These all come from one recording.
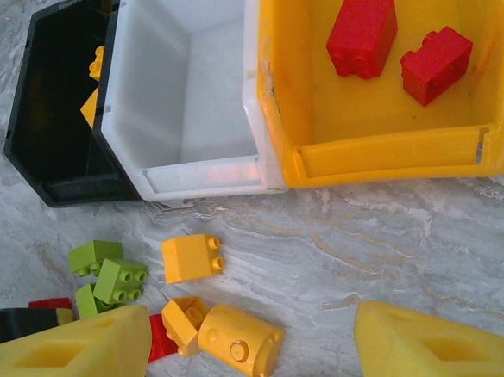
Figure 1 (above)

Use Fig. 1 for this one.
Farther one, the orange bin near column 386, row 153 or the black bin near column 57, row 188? black bin
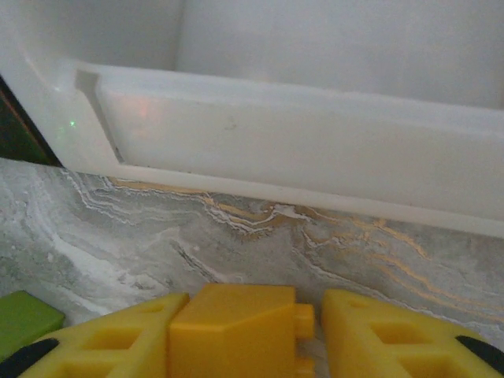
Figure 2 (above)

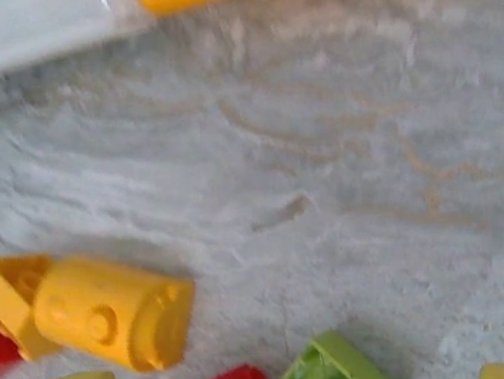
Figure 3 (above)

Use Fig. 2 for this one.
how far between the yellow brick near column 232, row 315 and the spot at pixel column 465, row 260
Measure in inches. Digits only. 2.8
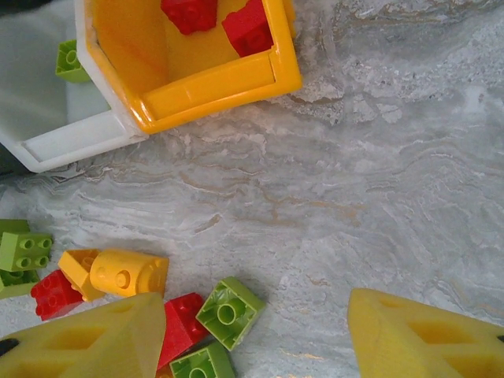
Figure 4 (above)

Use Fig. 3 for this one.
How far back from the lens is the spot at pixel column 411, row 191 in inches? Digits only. 7.0
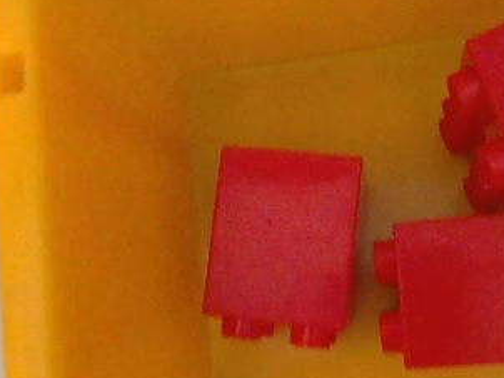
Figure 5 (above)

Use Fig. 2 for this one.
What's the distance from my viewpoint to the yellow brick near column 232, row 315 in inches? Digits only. 3.0
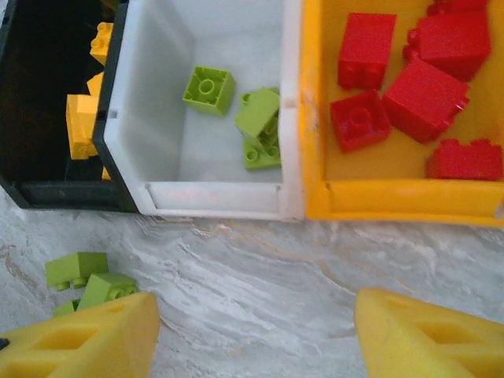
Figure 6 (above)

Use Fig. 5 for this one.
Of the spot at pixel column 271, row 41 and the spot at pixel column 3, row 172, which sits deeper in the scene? spot at pixel column 271, row 41
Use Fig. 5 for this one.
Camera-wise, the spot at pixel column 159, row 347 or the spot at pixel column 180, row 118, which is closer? spot at pixel column 159, row 347
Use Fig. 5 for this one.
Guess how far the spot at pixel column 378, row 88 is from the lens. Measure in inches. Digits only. 6.8
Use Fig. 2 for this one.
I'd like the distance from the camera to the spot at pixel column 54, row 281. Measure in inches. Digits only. 4.2
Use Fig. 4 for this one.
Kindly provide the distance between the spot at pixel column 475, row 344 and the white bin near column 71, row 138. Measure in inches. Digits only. 10.6
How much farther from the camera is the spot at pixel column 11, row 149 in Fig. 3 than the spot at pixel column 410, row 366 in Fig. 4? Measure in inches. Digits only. 7.9
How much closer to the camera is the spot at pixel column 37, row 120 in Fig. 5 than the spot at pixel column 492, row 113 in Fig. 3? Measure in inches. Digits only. 2.3
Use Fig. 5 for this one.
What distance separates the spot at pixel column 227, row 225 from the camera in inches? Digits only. 5.7
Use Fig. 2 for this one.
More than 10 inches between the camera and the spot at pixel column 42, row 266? No.
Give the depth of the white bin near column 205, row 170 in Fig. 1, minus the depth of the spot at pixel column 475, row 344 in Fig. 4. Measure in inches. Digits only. 6.8
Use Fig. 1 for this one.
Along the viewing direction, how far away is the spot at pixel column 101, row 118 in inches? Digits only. 9.4
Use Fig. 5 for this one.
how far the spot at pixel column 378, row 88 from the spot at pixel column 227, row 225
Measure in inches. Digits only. 2.3
